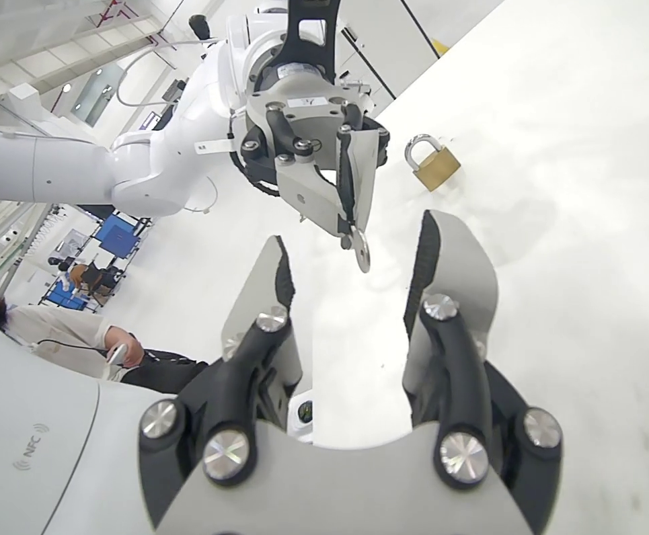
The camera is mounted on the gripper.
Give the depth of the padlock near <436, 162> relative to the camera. About 336 millimeters
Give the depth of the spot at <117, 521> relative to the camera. About 273 millimeters
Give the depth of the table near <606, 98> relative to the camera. About 245 millimeters
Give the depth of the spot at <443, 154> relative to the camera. About 331 millimeters
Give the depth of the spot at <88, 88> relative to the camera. About 4927 millimeters
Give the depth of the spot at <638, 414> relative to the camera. About 151 millimeters
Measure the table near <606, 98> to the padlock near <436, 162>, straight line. About 154 millimeters
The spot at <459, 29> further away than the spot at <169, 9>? No
